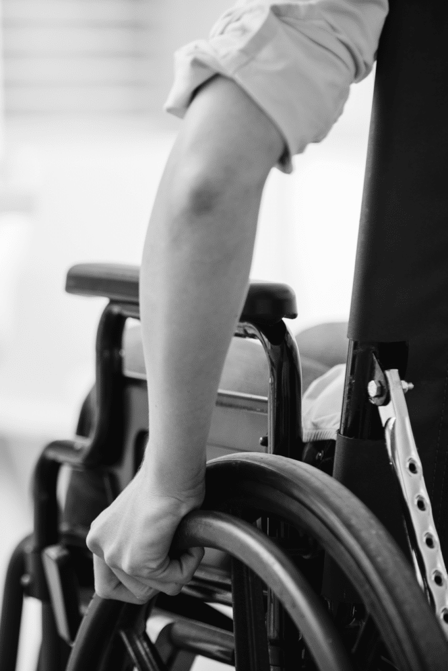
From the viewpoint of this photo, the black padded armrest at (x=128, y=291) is 1244 mm away.
